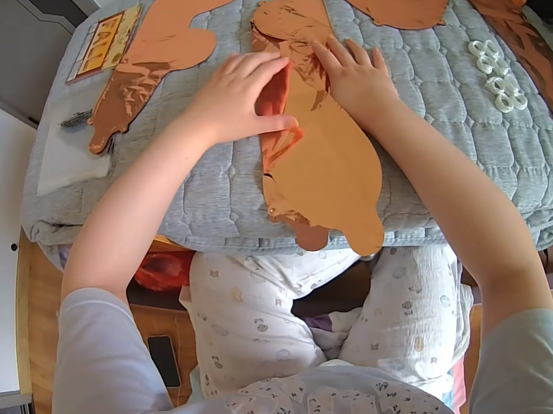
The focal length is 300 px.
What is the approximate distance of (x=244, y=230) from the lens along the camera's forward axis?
1.333ft

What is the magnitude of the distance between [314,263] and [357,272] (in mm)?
415

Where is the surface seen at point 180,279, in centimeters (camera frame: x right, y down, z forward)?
(-20.6, 15.9, 62.6)

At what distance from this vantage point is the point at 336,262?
1.829 ft

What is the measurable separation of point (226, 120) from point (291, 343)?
0.393 metres

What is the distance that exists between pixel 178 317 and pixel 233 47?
606 mm

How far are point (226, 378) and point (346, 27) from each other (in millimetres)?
626

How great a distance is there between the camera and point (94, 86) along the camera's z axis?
0.479m

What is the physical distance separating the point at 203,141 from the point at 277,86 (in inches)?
5.62

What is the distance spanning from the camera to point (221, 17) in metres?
0.464

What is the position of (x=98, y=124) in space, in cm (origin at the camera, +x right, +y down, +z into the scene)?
(-30.0, -14.3, 43.7)

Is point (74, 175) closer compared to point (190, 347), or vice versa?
point (74, 175)

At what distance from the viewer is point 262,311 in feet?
1.629

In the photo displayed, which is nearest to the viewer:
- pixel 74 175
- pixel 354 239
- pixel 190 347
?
pixel 354 239

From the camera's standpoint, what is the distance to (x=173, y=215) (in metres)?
0.389

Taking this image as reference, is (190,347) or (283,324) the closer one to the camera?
(283,324)

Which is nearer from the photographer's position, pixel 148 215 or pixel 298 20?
pixel 148 215

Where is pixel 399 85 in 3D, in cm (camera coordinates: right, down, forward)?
(17.5, -16.6, 37.2)

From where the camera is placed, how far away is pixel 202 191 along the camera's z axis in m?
0.381

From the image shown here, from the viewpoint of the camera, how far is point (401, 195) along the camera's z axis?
1.130 ft

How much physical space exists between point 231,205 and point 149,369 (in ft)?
0.718

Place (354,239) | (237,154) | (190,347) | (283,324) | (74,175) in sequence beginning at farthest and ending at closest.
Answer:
1. (190,347)
2. (283,324)
3. (74,175)
4. (237,154)
5. (354,239)

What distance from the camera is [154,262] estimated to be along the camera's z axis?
687mm
